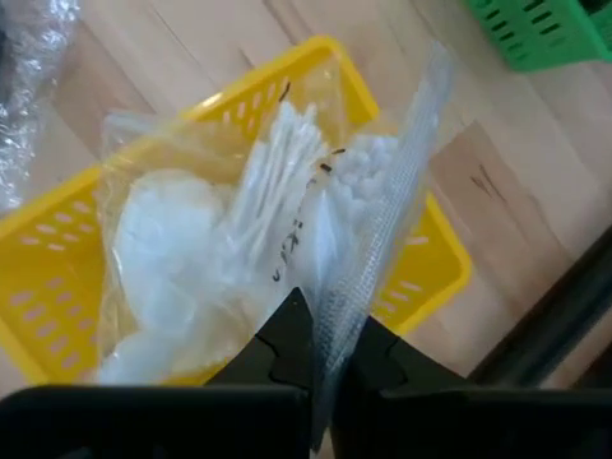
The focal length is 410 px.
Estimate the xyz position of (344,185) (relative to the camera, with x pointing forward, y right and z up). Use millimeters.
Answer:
(108, 10, 11)

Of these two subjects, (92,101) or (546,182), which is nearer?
(92,101)

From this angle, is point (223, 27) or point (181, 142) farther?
point (223, 27)

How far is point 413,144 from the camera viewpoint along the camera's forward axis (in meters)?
0.101

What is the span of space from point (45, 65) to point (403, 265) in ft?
0.595

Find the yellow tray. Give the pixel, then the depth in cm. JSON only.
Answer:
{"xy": [19, 255], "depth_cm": 13.5}

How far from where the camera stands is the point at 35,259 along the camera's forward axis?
0.144 meters

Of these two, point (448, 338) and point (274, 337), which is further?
point (448, 338)

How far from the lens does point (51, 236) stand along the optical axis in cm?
14.0

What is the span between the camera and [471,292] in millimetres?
239

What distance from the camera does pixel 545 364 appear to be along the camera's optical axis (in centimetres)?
23.1

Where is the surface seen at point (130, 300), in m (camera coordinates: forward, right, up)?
(0.132, -0.058, -0.023)

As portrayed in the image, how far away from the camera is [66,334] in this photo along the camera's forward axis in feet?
0.471

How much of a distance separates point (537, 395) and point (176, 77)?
19.6 centimetres

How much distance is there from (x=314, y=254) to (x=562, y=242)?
0.714 ft

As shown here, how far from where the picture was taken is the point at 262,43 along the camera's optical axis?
0.205 meters

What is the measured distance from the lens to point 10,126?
6.64 inches

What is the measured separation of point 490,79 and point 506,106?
18mm
